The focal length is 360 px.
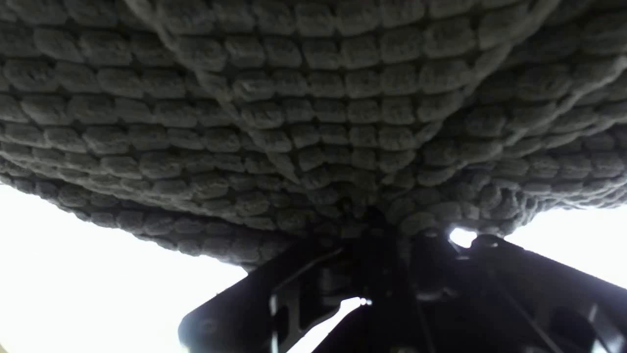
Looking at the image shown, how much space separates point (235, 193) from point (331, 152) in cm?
3.8

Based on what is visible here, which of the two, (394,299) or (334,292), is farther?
(334,292)

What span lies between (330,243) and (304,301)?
2.1 cm

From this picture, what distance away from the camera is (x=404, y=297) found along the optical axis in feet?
0.28

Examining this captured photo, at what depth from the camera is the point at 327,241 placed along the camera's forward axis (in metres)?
0.12

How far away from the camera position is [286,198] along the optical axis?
5.05 inches

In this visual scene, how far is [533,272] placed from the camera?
105 mm

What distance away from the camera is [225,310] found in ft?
0.29

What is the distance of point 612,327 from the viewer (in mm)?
88

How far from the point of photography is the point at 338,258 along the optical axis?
0.12 metres

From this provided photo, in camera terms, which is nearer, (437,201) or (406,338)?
(406,338)

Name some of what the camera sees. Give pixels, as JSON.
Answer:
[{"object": "fabric", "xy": [313, 108]}]

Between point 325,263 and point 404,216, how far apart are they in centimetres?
3.3

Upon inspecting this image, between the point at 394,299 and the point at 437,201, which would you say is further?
the point at 437,201

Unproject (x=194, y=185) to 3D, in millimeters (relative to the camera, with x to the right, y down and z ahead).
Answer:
(-41, 2, 120)

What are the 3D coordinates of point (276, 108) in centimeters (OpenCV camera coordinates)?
(-1.1, -2.0, 10.2)

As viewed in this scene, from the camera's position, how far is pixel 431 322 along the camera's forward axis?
0.285 feet

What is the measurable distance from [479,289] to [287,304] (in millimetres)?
50
